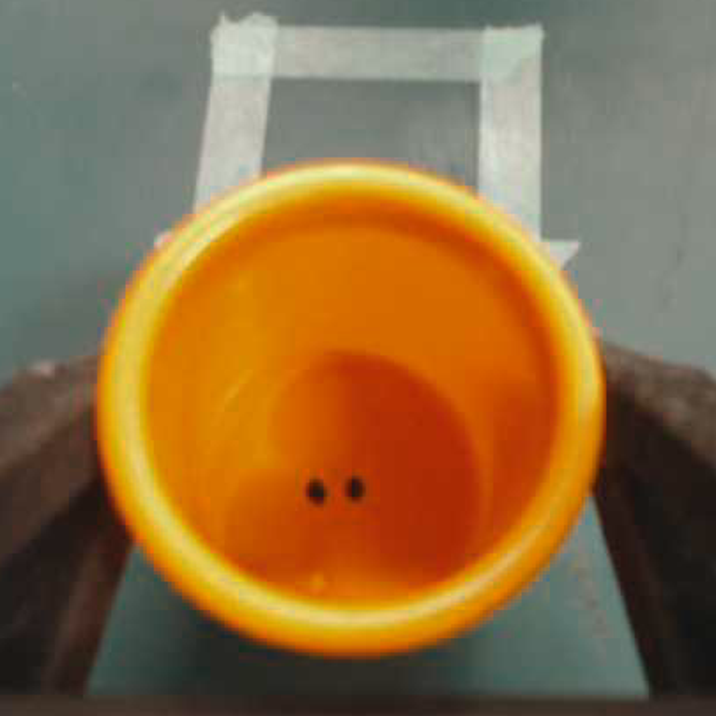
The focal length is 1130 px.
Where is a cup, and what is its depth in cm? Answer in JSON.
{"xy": [350, 409], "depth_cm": 15.6}
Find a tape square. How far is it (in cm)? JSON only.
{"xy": [365, 52], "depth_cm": 20.7}
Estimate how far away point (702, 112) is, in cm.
19.8
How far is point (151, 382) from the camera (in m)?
0.12
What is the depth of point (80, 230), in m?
0.19
